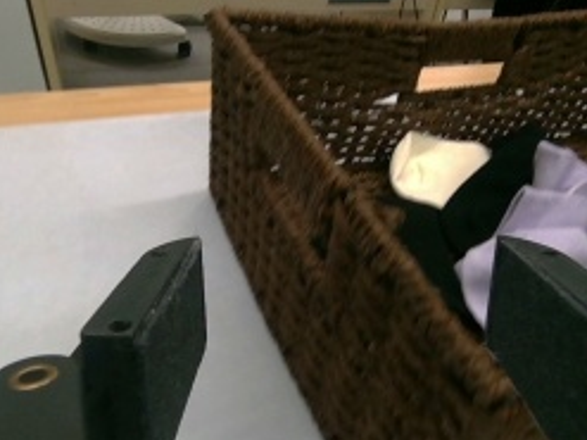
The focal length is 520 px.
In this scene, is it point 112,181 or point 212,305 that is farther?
point 112,181

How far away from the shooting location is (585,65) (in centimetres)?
42.5

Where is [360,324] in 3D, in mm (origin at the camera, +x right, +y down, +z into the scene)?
(24, 37, 183)

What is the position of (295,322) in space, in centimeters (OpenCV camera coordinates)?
(0.1, 4.8, 24.1)

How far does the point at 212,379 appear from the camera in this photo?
25.1 centimetres

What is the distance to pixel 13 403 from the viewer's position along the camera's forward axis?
61 mm

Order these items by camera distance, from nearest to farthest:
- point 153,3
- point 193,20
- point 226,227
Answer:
point 226,227, point 153,3, point 193,20

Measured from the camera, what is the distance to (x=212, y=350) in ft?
0.866

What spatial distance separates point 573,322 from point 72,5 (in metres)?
1.507

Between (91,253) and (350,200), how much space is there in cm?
19.2

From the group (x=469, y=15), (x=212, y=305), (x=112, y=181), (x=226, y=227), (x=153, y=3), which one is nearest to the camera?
(x=212, y=305)

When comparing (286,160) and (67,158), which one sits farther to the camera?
(67,158)

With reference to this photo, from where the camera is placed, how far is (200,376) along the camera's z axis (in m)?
0.252

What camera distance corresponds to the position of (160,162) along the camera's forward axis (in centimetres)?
38.6

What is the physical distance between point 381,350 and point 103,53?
78.60 inches

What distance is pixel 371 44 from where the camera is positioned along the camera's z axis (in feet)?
1.125

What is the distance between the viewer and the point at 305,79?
1.118 ft

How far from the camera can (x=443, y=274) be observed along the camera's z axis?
308 millimetres

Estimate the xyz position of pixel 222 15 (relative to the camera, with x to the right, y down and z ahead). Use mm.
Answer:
(-39, -112, 287)

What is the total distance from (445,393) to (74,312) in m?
0.206

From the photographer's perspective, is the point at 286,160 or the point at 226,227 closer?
the point at 286,160

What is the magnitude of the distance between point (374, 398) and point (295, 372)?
0.075m

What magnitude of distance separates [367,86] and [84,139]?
21.7cm
